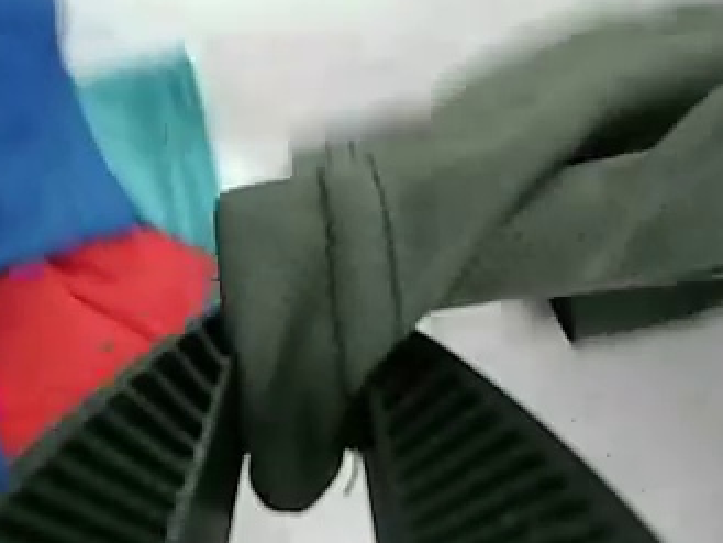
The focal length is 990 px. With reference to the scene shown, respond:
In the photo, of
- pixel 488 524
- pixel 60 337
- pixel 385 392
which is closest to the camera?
pixel 488 524

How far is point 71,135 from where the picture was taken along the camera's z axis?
0.341m

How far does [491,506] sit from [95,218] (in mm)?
249

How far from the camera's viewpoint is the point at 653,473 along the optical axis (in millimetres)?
323

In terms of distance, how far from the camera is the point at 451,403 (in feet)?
0.364

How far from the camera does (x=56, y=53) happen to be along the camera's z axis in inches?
13.93

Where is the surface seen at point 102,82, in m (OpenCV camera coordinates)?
(-0.095, -0.069, 0.359)

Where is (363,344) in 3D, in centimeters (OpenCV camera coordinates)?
(0.0, 0.8, 11.7)

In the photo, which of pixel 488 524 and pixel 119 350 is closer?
pixel 488 524

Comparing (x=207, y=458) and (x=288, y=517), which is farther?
(x=288, y=517)

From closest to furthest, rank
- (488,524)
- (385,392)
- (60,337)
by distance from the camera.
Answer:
1. (488,524)
2. (385,392)
3. (60,337)

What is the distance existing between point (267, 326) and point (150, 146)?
0.246 metres

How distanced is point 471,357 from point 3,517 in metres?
0.254

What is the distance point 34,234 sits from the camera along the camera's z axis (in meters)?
0.312

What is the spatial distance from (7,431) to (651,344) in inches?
7.96

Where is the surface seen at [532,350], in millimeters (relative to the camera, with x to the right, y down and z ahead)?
(57, 26, 333)

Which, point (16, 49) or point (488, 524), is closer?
point (488, 524)

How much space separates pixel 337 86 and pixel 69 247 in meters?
0.109

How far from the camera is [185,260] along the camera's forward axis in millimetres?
331

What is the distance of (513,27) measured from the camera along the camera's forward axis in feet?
1.133

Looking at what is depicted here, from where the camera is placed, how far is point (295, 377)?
12.1cm

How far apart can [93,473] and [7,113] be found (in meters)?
0.263

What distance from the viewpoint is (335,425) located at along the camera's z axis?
122 millimetres
